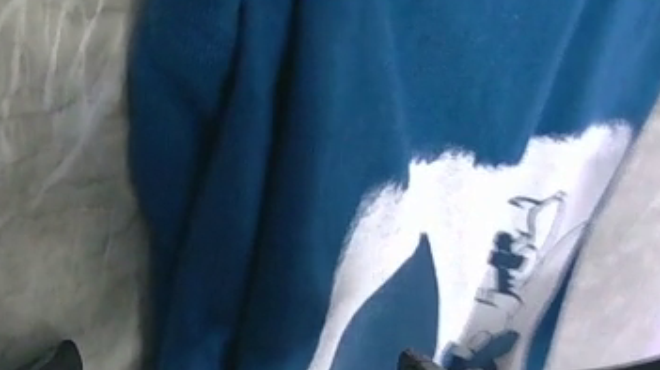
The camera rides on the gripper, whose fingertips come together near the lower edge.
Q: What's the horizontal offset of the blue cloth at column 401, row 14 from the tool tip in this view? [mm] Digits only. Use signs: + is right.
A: 32
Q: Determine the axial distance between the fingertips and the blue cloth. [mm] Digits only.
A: 49
